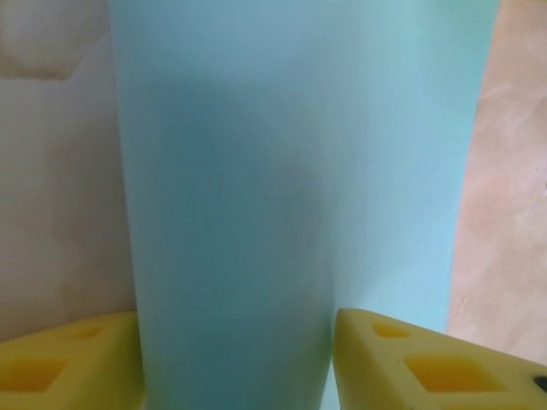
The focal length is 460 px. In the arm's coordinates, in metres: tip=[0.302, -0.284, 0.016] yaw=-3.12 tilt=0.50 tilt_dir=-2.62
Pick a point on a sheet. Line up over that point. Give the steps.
Sheet: at (240, 228)
Spot straight below the gripper: (236, 328)
Offset right in the image ≈ 0.000 m
Offset up in the image ≈ 0.021 m
Image right, in the arm's axes = (cos(yaw), sin(yaw)) = (cos(-3.12), sin(-3.12)) = (-1.000, -0.022)
Image up, in the arm's axes = (-sin(yaw), cos(yaw)) = (0.022, -1.000)
Move = offset right × image right + offset up × image up = 0.000 × (-1.000, -0.022) + 0.021 × (0.022, -1.000) = (0.000, -0.021) m
New position = tip + move = (0.302, -0.284) + (0.000, -0.021) = (0.302, -0.305) m
Distance to move = √(0.000² + (-0.021)²) = 0.021 m
Lined up before the move (within 0.02 m)? 0.021 ≥ 0.02, so no
